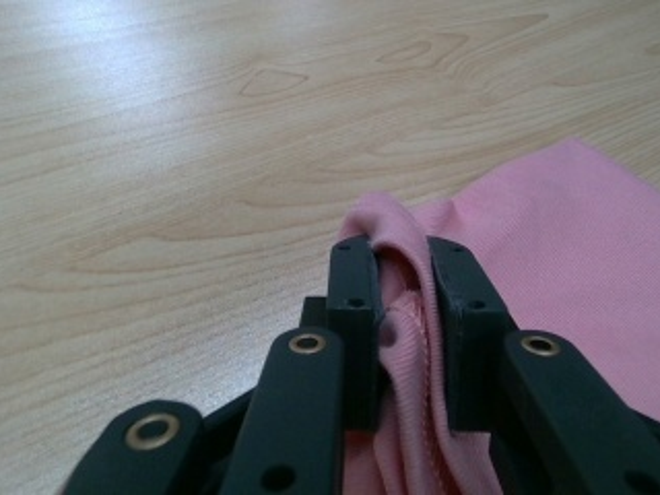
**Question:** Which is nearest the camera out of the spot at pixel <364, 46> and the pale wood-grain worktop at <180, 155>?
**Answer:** pale wood-grain worktop at <180, 155>

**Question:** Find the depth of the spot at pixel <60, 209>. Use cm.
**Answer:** 13.9

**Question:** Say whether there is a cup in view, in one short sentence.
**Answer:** No, there is no cup in view.

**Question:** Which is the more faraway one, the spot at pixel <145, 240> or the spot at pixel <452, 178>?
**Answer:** spot at pixel <452, 178>

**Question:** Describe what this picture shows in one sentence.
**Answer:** A black robotic gripper pinches a folded piece of pink cloth above a light wood-grain surface.

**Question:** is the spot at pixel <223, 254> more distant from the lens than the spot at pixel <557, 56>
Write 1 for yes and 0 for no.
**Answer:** 0

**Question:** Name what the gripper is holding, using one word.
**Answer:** Cloth

